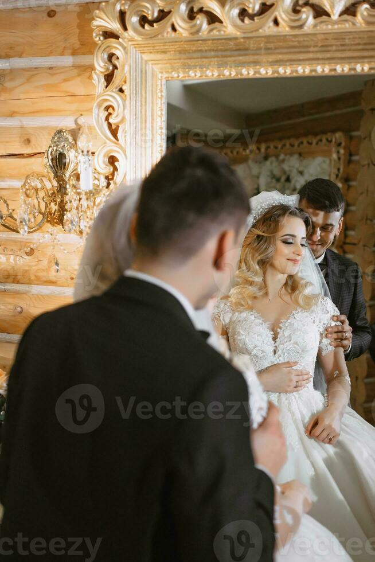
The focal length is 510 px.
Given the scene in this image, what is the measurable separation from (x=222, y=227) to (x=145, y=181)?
14cm

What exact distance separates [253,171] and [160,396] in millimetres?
1124

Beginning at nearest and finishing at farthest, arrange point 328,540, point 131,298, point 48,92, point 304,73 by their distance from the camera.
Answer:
point 131,298 < point 328,540 < point 304,73 < point 48,92

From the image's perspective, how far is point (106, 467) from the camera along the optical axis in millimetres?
745

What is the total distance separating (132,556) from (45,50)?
6.12ft

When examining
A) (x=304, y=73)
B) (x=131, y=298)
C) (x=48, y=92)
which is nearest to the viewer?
(x=131, y=298)

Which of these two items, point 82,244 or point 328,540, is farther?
point 82,244

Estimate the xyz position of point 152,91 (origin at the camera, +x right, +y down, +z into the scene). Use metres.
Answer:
(-0.13, -0.68, 1.81)

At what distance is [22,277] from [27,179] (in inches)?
17.0

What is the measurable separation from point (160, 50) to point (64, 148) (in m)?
0.50

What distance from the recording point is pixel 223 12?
1.70m

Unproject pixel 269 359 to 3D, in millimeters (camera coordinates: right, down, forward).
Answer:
(254, 242, 1560)

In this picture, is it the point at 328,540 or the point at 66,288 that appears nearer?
the point at 328,540

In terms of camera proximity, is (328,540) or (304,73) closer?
(328,540)

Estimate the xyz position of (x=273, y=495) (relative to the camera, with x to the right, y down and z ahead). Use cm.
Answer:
(13, 33, 77)

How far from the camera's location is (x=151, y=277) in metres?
0.76

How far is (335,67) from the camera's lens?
1.62 metres

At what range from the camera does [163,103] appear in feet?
5.93

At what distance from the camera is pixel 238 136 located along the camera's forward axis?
66.6 inches

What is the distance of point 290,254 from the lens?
61.1 inches

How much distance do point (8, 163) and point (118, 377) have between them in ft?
5.34

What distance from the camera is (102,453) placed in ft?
2.46

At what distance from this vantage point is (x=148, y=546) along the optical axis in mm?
735
